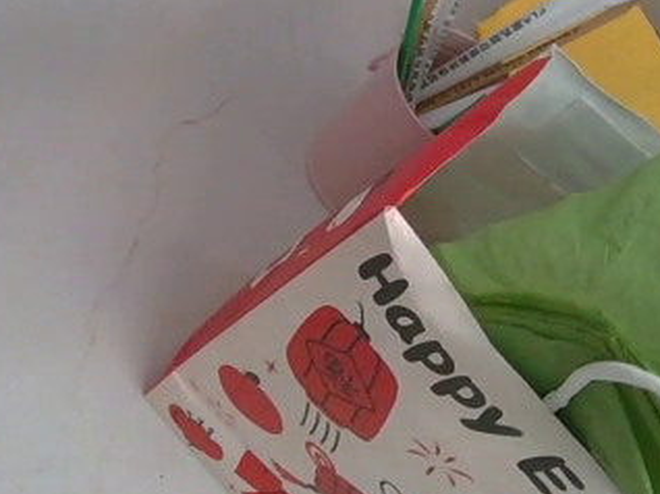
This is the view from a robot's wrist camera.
From the table at 25,9, how far is the point at 343,90? Roughly is fine.
About 9 inches, straight-line.
Depth to the point at 189,470, please. Roughly is fine.
Somewhere near 17 inches.
Now determine: the table at 25,9 or the point at 86,405, which is farther from the camera?
The table at 25,9, I'd say.
Is the point at 17,115 located more distant from the camera compared to the point at 343,90?
No.
How far is the point at 623,23 from me, looking through this camera? Roughly is fine.
28 inches or so.
I'd like to know which is nearer the camera: the point at 540,48 or the point at 617,167.
The nearer one is the point at 617,167.
distance the point at 189,470 and the point at 17,115
Roughly is fine.
About 9 inches.
